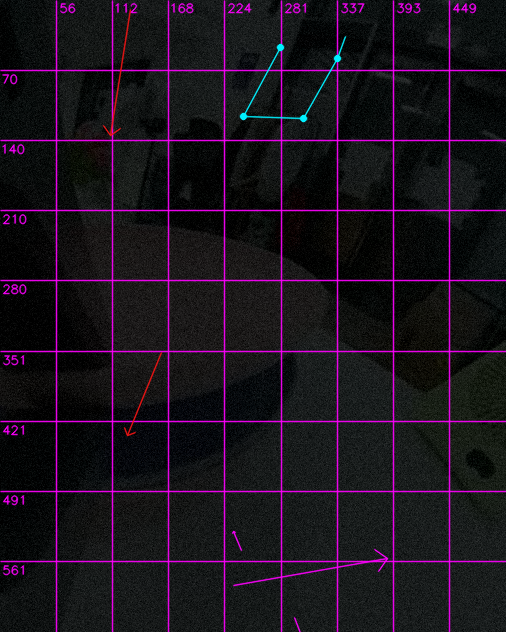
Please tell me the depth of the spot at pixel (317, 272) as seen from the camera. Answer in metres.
About 3.94 metres.

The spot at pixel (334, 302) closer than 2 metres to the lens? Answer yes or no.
No.

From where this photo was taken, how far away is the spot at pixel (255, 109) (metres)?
About 3.86 metres.

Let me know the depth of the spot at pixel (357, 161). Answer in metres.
About 3.44 metres.

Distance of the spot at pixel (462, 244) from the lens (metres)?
About 2.83 metres.

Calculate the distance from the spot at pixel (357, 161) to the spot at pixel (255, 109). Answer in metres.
About 1.43 metres.

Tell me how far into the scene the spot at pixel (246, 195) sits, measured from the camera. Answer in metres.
About 3.17 metres.

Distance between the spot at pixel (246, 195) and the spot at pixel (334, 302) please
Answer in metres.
About 1.41 metres.

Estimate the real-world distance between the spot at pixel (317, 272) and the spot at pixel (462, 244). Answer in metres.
About 1.65 metres.

